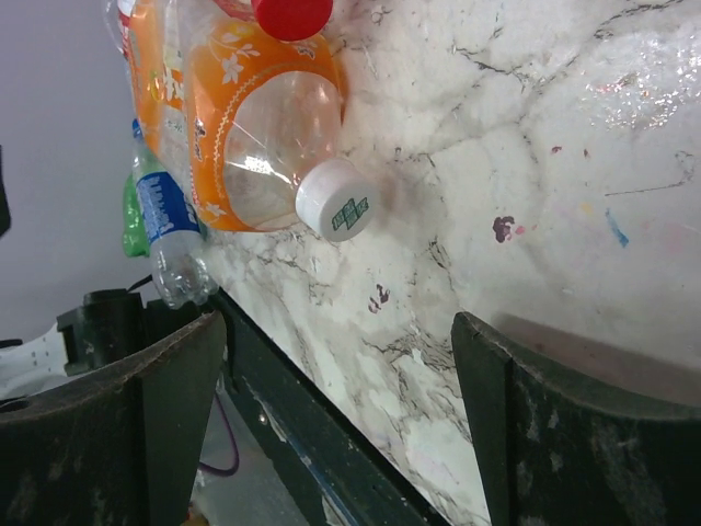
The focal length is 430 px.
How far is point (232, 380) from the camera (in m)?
0.471
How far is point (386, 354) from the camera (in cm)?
21.4
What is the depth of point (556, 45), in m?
0.116
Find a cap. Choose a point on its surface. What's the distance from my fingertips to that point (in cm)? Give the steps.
Where the fingertips would meet: at (337, 322), depth: about 14.9 cm
Cap: at (336, 199), depth: about 16.3 cm
Ahead = object depth - fingertip depth = 16.3 - 14.9 = 1.4 cm
Right of the fingertips: about -0.1 cm
Down from the fingertips: about -4.5 cm
Total distance = sqrt(ahead^2 + right^2 + down^2) = sqrt(1.4^2 + (-0.1)^2 + (-4.5)^2) = 4.7 cm
